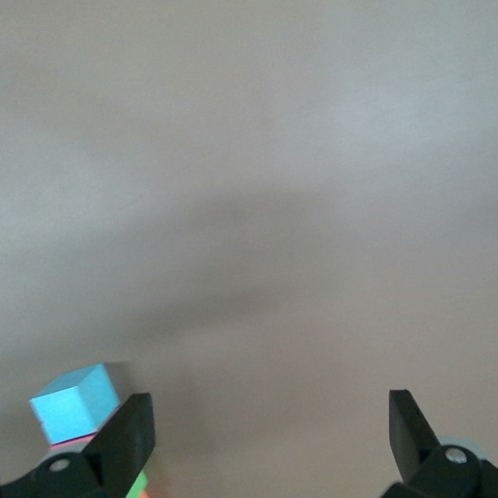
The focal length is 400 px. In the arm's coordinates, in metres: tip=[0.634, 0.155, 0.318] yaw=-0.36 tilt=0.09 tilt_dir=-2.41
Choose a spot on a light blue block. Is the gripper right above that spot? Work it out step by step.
Light blue block: at (74, 402)
Where the gripper would land: (298, 247)
Gap right in the image: about -0.259 m
Gap up in the image: about -0.166 m
Image right, in the arm's axes = (cos(yaw), sin(yaw)) = (cos(-0.36), sin(-0.36)) = (0.936, -0.352)
Image up, in the arm's axes = (-sin(yaw), cos(yaw)) = (0.352, 0.936)
Move = gap right * image right + gap up * image up = -0.259 * (0.936, -0.352) + (-0.166) * (0.352, 0.936) = (-0.301, -0.064) m
New position = tip + move = (0.634, 0.155) + (-0.301, -0.064) = (0.333, 0.091) m
Distance to move = sqrt((-0.301)^2 + (-0.064)^2) = 0.308 m
Lined up (within 0.02 m)? 0.308 >= 0.02, so no
